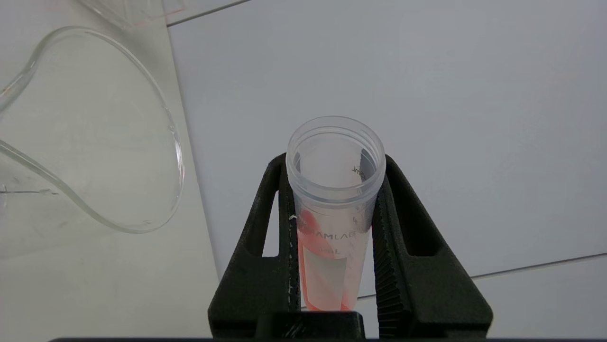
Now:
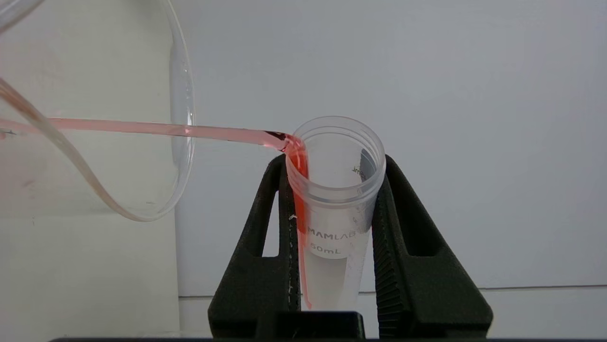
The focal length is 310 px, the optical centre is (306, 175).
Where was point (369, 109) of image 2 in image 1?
[370, 111]
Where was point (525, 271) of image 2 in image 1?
[575, 242]
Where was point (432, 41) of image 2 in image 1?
[417, 33]
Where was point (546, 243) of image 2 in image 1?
[592, 208]
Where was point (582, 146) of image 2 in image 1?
out of view
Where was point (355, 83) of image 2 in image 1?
[351, 90]
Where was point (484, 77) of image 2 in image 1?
[479, 53]
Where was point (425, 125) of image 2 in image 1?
[429, 114]
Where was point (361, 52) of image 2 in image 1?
[351, 60]
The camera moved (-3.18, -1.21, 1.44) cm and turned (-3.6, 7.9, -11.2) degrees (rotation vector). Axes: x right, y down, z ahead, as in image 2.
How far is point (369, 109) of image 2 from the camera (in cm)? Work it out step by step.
Match in image 1: (370, 111)
Lens distortion: small
Corrected for the turn = (370, 111) rotated by (3.6, -7.9, 11.2) degrees = (340, 102)
Disparity in x = 340 - 369 = -29 px
Pixels from centre = 340 - 306 = 34 px
Depth = (focal length × move right - pixels from centre × move ahead) / disparity = (310 × (-3.18) - 34 × 1.44) / (-29) = (-985.8 - 48.96) / (-29) = -1034.76 / (-29) = 35.7 cm
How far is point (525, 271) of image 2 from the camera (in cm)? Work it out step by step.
Match in image 1: (575, 242)
Lens distortion: small
Corrected for the turn = (575, 242) rotated by (3.6, -7.9, 11.2) degrees = (491, 258)
Disparity in x = 491 - 525 = -34 px
Pixels from centre = 491 - 306 = 185 px
Depth = (focal length × move right - pixels from centre × move ahead) / disparity = (310 × (-3.18) - 185 × 1.44) / (-34) = (-985.8 - 266.4) / (-34) = -1252.2 / (-34) = 36.8 cm
